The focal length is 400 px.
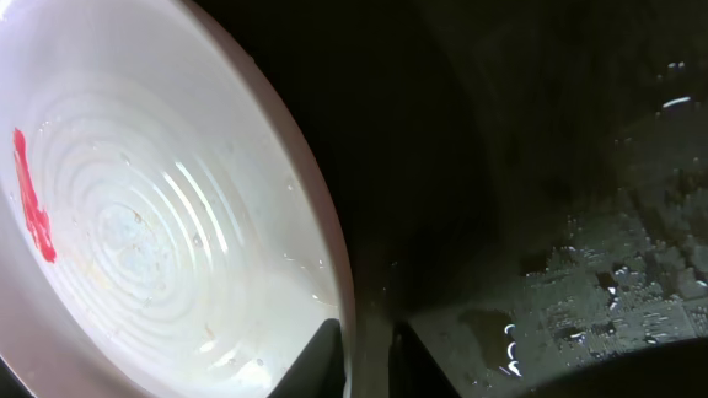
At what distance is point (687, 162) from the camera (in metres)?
0.067

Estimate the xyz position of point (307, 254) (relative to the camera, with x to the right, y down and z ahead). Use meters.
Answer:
(-0.012, 0.015, 0.105)

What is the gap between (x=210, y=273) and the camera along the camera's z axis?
4.94 inches

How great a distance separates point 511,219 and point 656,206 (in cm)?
2.5

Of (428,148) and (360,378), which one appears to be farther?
(360,378)

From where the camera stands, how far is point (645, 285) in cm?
7.6

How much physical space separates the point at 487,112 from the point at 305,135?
43mm

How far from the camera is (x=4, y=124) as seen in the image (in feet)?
0.508

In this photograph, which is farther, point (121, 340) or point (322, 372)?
point (121, 340)

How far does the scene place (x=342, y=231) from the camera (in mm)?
102

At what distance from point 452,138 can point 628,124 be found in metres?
0.031

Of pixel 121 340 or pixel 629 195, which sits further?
pixel 121 340

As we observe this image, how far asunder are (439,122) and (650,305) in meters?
0.055

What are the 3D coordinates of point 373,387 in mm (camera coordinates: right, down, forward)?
(6, 55, 117)

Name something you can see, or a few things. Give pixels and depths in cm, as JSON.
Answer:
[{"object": "plate", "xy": [135, 220], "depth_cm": 13.4}]

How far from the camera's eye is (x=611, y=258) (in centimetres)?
7.7

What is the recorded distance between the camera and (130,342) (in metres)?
0.166

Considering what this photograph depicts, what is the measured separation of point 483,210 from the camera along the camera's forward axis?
0.084 meters
